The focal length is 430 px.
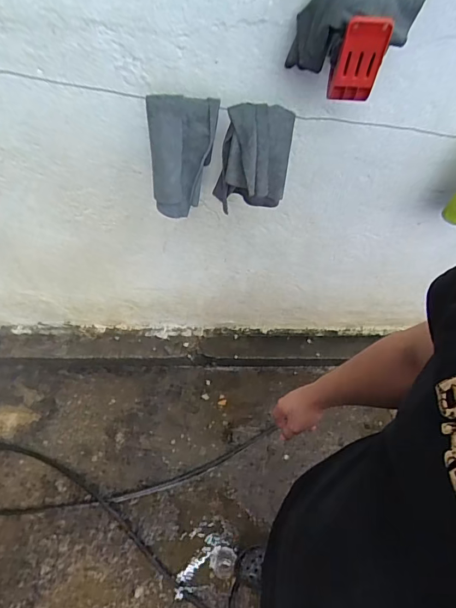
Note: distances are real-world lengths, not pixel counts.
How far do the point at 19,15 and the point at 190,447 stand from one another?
1.17 meters

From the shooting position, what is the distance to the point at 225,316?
4.888 feet

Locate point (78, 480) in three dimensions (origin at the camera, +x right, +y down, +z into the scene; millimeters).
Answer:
(-449, 528, 1302)

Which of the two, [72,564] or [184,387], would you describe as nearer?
[72,564]

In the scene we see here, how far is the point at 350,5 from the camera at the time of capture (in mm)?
701

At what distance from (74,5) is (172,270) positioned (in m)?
0.71

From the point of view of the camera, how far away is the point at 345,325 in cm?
153.5

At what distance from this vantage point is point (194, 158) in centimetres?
81.3

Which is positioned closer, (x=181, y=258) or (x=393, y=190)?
(x=393, y=190)

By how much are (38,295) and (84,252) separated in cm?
27.7

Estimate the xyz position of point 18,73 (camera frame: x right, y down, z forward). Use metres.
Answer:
(-0.377, -0.415, 0.783)

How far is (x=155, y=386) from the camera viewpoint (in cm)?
148.6

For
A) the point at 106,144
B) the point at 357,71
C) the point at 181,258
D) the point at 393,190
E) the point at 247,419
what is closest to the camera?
the point at 357,71

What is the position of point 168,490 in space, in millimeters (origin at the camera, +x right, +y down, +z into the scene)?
(-178, 559, 1294)

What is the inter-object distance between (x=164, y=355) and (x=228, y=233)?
0.53m

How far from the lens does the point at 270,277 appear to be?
1328 millimetres

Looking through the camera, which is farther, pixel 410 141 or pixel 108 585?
pixel 108 585

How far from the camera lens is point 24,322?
4.796 ft

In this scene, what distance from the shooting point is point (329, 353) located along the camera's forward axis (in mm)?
1505

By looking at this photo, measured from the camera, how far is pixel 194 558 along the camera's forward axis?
1213 millimetres

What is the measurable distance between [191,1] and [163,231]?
0.55 meters

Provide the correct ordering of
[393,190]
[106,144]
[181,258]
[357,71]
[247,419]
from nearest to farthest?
[357,71], [106,144], [393,190], [181,258], [247,419]

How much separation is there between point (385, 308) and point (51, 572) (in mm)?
1265
